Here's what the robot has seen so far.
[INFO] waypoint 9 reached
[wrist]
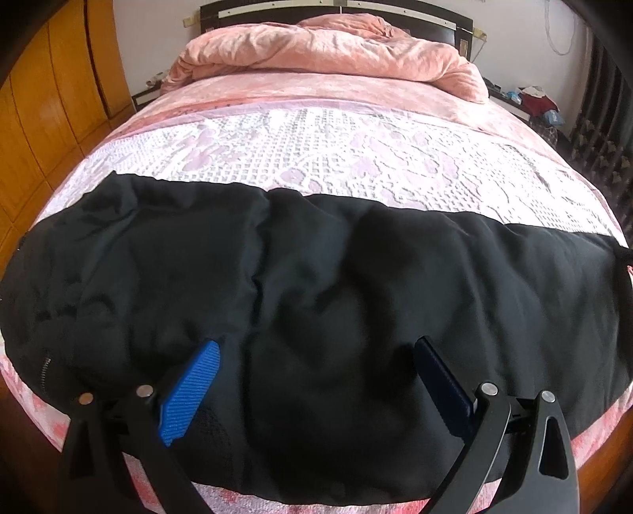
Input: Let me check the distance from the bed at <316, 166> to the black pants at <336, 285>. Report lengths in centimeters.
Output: 17.7 centimeters
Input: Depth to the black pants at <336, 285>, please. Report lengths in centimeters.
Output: 13.2 centimeters
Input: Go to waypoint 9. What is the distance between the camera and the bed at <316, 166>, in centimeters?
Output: 25.7 centimeters
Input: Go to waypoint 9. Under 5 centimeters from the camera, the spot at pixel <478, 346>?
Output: No
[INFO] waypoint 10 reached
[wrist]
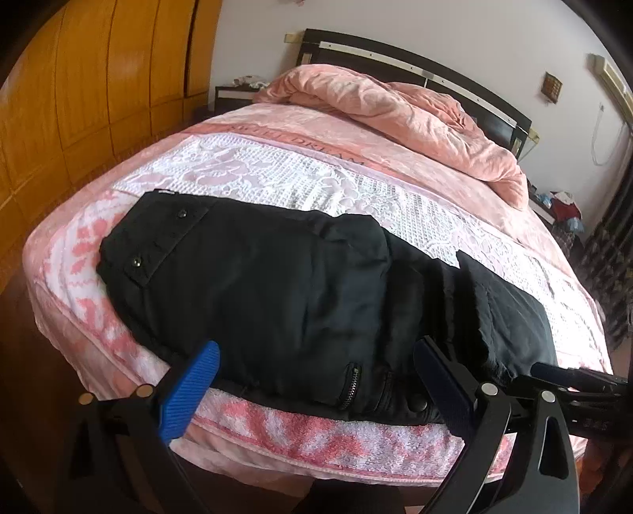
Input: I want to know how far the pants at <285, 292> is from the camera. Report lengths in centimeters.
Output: 22.7 centimeters
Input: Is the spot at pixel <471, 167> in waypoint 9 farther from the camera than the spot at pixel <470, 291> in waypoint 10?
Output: Yes
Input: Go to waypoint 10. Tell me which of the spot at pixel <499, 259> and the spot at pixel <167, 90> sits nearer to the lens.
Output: The spot at pixel <499, 259>
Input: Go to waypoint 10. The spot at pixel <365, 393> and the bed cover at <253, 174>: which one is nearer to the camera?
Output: The spot at pixel <365, 393>
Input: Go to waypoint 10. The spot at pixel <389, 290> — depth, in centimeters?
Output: 27.0 centimeters
